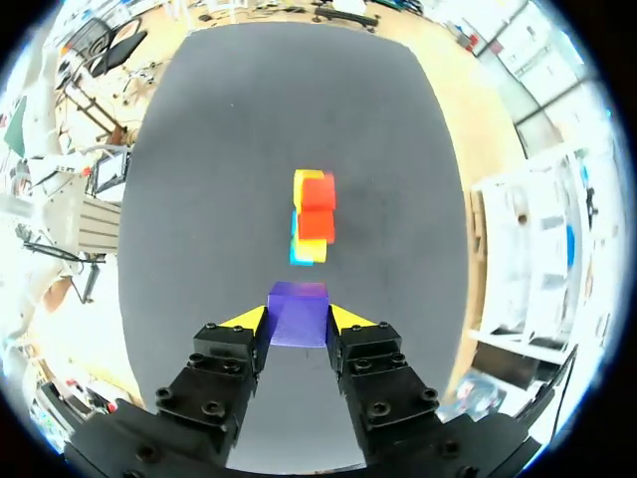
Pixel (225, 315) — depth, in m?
Around 0.278 metres.

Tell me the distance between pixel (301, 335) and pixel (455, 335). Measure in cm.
The distance is about 40.8 centimetres.

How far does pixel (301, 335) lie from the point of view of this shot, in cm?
Roughly 10.4 centimetres.

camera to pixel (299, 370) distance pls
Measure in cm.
The depth is 28.0 centimetres.

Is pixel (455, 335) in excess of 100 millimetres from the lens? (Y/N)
Y.

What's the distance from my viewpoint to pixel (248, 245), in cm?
I'd estimate 29.4 centimetres.

